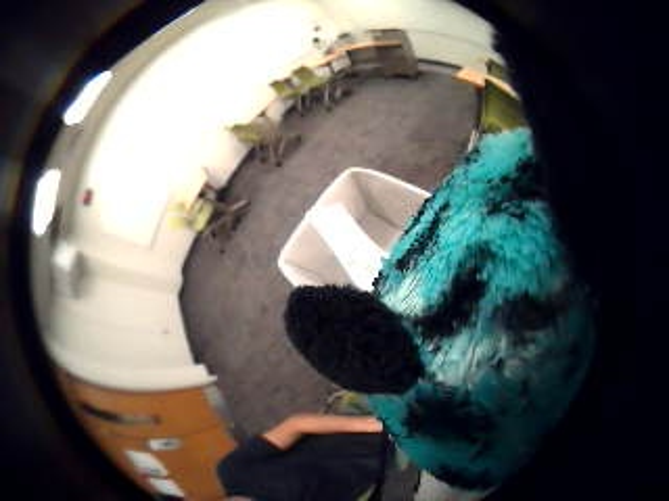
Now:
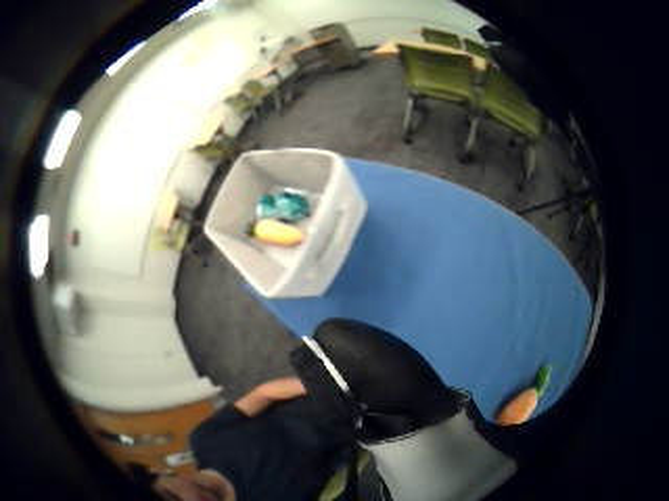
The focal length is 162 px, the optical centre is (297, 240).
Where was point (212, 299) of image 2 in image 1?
[223, 289]
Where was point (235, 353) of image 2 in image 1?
[239, 350]
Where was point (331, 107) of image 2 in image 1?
[385, 114]
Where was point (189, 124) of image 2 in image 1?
[228, 99]
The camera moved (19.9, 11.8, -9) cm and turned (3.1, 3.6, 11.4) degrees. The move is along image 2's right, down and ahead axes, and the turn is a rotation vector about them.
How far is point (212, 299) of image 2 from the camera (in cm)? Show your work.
Match in image 1: (223, 289)
Lens distortion: too large to triangulate
Depth by eye ≈ 168.4 cm
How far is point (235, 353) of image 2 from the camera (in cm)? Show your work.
Match in image 1: (239, 350)
Lens distortion: too large to triangulate
Depth by eye ≈ 132.0 cm
